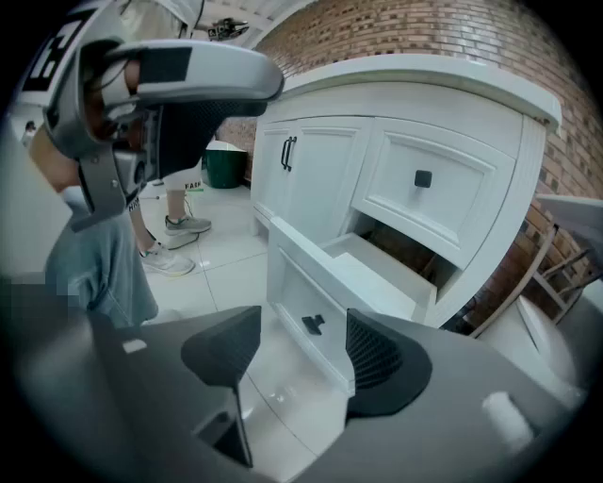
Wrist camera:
What's the depth of the surface at x=366, y=165 in this frame, in m? Answer in JSON.
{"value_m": 0.28}
Need depth of the surface at x=272, y=157 from the camera. Give it in m. Answer in JSON.
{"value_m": 0.55}
Compared with the surface at x=236, y=157, is the surface at x=293, y=348 farther from the camera? Answer in JSON.
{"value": false}
If I'm looking through this camera, how far away is the surface at x=223, y=173, in m? Answer in JSON.
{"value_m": 1.42}
From this vantage point, how far off is the surface at x=248, y=141, in m? Answer in JSON.
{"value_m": 1.37}
